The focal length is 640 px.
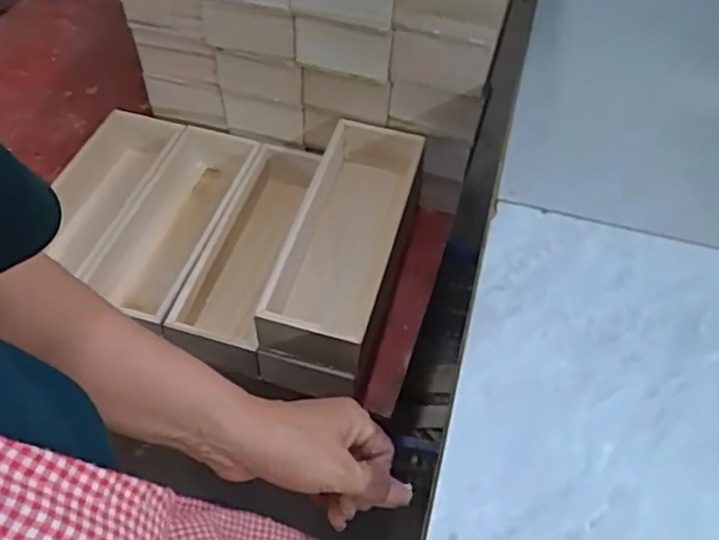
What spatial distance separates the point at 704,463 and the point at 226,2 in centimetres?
60.3

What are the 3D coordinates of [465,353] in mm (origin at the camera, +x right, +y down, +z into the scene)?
(71, 56, 430)

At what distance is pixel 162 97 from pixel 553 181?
0.517 metres

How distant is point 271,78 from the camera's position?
74.0cm

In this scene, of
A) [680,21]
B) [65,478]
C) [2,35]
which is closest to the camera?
[65,478]

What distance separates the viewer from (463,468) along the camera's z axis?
1.256ft

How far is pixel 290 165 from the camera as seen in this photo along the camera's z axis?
2.684 feet

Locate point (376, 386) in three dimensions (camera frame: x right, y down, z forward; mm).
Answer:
(19, 128, 704)

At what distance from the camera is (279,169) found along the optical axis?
2.705ft

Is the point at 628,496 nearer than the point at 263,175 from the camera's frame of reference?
Yes

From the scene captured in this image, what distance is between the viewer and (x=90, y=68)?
956 millimetres

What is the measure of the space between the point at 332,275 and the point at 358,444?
11.14 inches

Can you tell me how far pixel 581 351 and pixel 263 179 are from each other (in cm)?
50.8

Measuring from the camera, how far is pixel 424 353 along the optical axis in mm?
1128

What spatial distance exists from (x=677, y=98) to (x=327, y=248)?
0.386 metres

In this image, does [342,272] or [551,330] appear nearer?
[551,330]

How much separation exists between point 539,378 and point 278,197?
0.497 m

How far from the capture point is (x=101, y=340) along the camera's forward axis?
367 millimetres

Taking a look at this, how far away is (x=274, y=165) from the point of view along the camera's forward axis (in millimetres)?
823

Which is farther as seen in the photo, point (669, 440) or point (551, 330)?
point (551, 330)

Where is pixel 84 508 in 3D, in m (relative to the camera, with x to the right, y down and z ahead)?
(-0.077, 0.066, 0.179)

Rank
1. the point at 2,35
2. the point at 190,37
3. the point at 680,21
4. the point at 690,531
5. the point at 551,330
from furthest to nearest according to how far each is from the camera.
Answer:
the point at 2,35
the point at 190,37
the point at 680,21
the point at 551,330
the point at 690,531

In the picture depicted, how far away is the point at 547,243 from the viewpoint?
49.7cm
